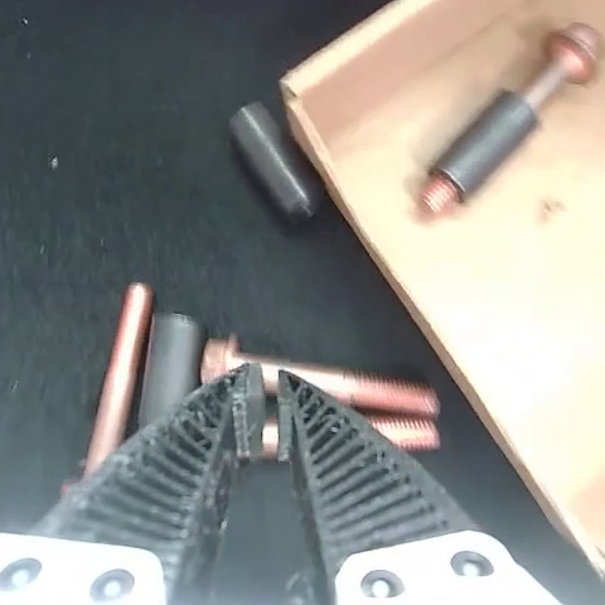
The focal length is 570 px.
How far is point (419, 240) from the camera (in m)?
0.193
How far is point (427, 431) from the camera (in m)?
0.193
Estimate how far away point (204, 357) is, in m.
0.192
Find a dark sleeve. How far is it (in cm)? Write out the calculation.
Location: (170, 363)
Opposite edges: (145, 368), (198, 376)
Size in the image = √((198 − 145)² + (376 − 368)²) = 54 px
True size ≈ 1.7 cm
Depth = focal length × true size / size in the image = 570 × 1.7 / 54 = 17.9 cm
